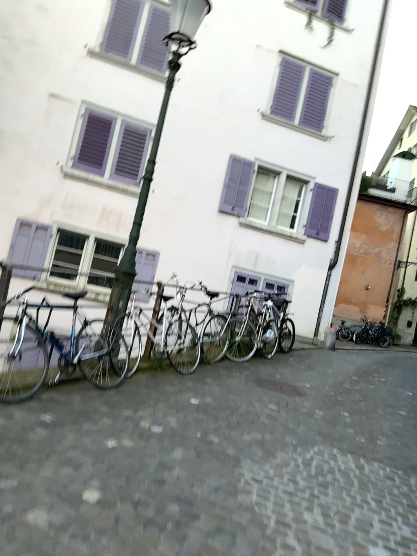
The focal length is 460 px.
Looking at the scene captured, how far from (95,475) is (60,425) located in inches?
26.6

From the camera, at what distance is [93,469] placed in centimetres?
259

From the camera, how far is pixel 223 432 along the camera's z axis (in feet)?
12.0

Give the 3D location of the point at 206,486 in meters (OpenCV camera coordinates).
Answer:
(-0.01, 1.23, 2.67)

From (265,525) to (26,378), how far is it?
2225 millimetres

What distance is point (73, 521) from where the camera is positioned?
208 cm

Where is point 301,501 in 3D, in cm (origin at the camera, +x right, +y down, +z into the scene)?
(56, 136, 275)

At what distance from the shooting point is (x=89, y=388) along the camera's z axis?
157 inches

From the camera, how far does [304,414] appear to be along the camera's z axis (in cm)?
462

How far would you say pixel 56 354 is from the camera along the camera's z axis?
154 inches

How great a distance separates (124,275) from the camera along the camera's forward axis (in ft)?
15.9

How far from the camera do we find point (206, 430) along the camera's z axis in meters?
3.61

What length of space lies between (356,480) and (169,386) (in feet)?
6.51

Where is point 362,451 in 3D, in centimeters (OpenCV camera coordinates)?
(131, 152, 393)

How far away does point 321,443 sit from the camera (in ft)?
12.8
